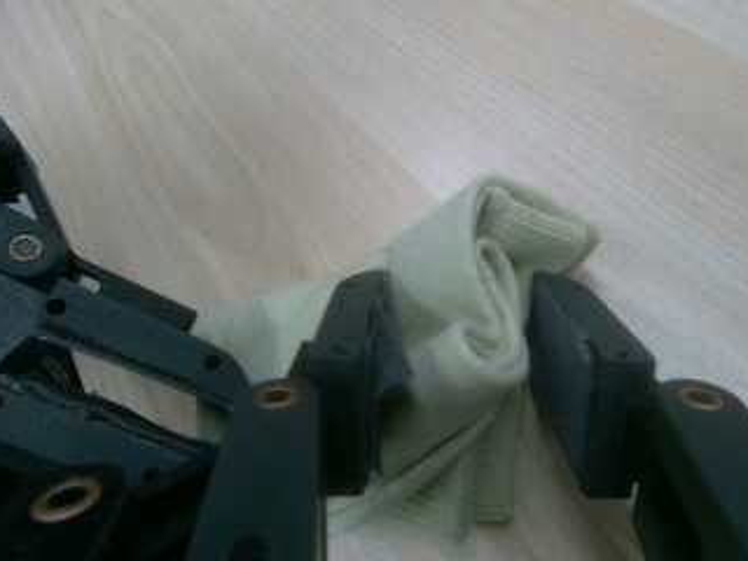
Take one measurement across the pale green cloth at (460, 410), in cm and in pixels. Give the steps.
Physical size: about 5.5 cm
Edges: (380, 250), (511, 511)
Size in the image = sqrt((511 - 380)^2 + (511 - 250)^2) = 292 px
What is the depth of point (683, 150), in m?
0.123
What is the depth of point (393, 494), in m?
0.089
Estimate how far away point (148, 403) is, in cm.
13.7
